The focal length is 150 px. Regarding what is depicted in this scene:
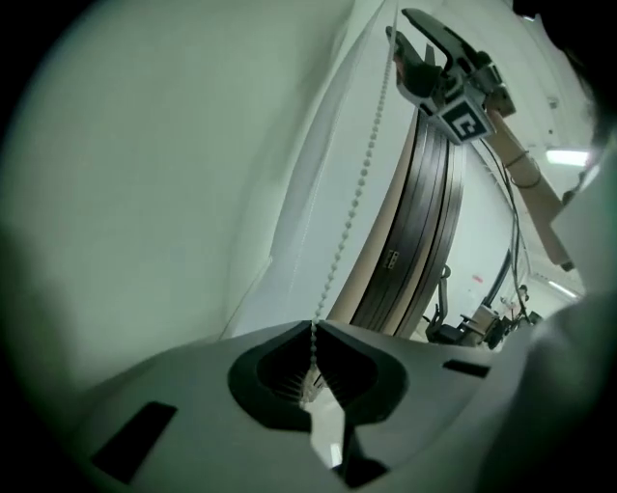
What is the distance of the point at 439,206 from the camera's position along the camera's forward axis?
49.4 centimetres

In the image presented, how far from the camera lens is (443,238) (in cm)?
53.7

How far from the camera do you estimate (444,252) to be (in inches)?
22.05

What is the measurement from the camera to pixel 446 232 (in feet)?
1.73

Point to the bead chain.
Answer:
(359, 189)

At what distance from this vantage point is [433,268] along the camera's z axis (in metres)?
0.58

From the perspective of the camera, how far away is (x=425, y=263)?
0.58 m
